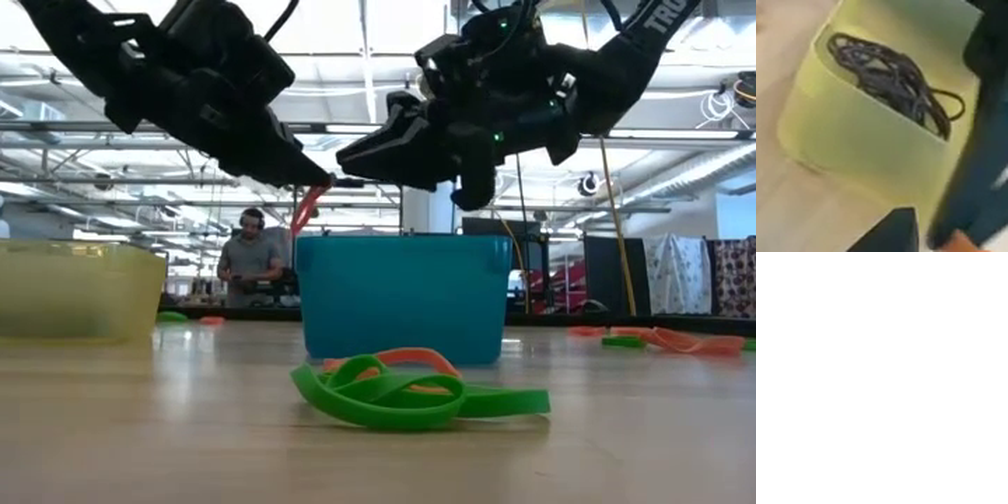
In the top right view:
Input: Determine whether the spot at pixel (847, 170) or the spot at pixel (895, 213) is closer to the camera.
Output: spot at pixel (895, 213)
Input: Depth reading at the spot at pixel (791, 226), in centimetres? Leave out the unit.
Output: 28.5
Input: Given the spot at pixel (787, 174) and the spot at pixel (820, 9), return the one closer to the camera.
Output: spot at pixel (787, 174)
Input: How far from the spot at pixel (787, 174) is the spot at pixel (791, 226), in centimetres? Leave out the unit.
Output: 3.5
Input: Tell me the distance from the camera to the spot at pixel (888, 168). Use centimetres. Leave out the unit.
Output: 30.0
